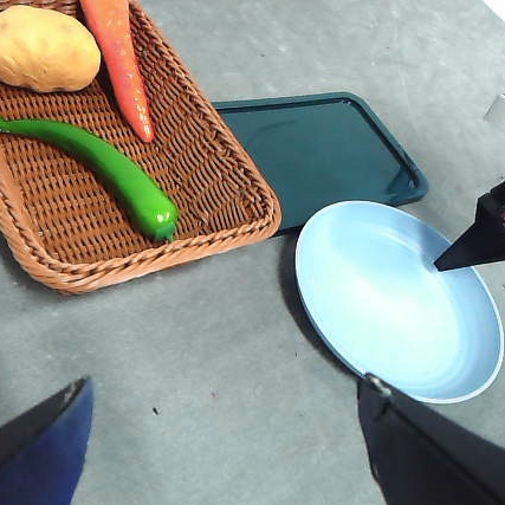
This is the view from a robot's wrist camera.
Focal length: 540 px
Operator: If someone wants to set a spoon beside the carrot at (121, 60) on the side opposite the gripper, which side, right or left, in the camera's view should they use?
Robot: Left
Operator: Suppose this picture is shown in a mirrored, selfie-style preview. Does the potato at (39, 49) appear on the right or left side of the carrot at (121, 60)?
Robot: Right
